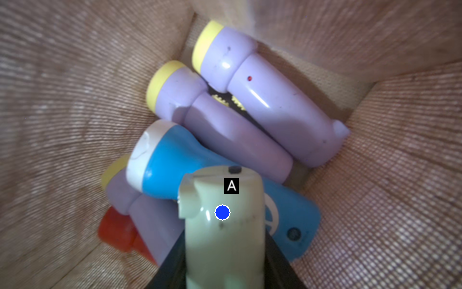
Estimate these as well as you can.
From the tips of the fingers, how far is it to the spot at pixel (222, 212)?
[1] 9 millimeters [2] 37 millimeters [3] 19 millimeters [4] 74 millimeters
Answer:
[2]
